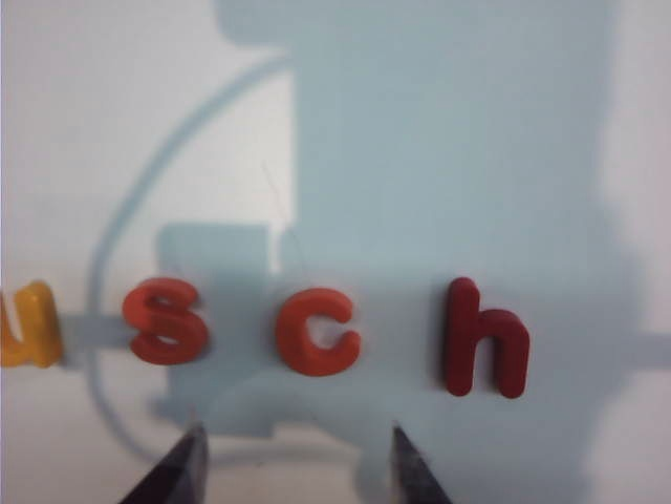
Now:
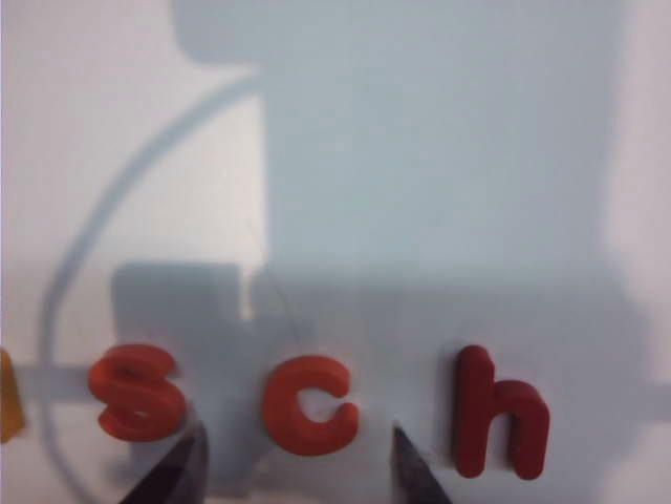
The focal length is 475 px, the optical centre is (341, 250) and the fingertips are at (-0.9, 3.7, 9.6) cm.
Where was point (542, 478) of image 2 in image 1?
[525, 397]
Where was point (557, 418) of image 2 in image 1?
[537, 341]
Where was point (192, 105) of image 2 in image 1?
[228, 79]
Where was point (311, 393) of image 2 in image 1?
[318, 319]
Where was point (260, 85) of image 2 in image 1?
[288, 63]
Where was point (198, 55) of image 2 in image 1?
[237, 37]
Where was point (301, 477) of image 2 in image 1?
[310, 397]
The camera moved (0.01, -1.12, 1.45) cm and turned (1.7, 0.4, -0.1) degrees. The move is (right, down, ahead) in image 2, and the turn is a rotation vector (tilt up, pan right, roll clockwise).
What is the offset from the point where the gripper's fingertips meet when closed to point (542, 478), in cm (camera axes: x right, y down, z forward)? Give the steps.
Same point in image 1: (525, 397)
Lens distortion: small
Without the rotation = (525, 397) rotated by (-1.7, -0.4, 0.1) degrees = (523, 412)
Shift in y = 412 − 478 = -66 px
Pixels from centre = 412 − 250 = 162 px
Depth = (focal length × move down − pixels from centre × move ahead) / shift = (475 × (-1.12) − 162 × 1.45) / (-66) = (-532 − 234.9) / (-66) = -766.9 / (-66) = 11.6 cm
Right of the camera = (x − centre x) × depth / focal length = (542 − 341) × 11.6 / 475 = 4.9 cm
Down from the camera = (y − centre y) × depth / focal length = (478 − 250) × 11.6 / 475 = 5.6 cm
Offset = (right, down, depth) − fingertips = (4.9, 5.6, 11.6) − (-0.9, 3.7, 9.6) = (5.8, 1.9, 2.0) cm
Between the fingers? no
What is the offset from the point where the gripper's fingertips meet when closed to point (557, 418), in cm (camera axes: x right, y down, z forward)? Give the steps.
Same point in image 1: (537, 341)
Lens distortion: small
Without the rotation = (537, 341) rotated by (-1.7, -0.4, 0.1) degrees = (534, 356)
Shift in y = 356 − 418 = -62 px
Pixels from centre = 356 − 250 = 106 px
Depth = (focal length × move down − pixels from centre × move ahead) / shift = (475 × (-1.12) − 106 × 1.45) / (-62) = (-532 − 153.7) / (-62) = -685.7 / (-62) = 11.1 cm
Right of the camera = (x − centre x) × depth / focal length = (557 − 341) × 11.1 / 475 = 5.0 cm
Down from the camera = (y − centre y) × depth / focal length = (418 − 250) × 11.1 / 475 = 3.9 cm
Offset = (right, down, depth) − fingertips = (5.0, 3.9, 11.1) − (-0.9, 3.7, 9.6) = (5.9, 0.2, 1.5) cm
Between the fingers? no
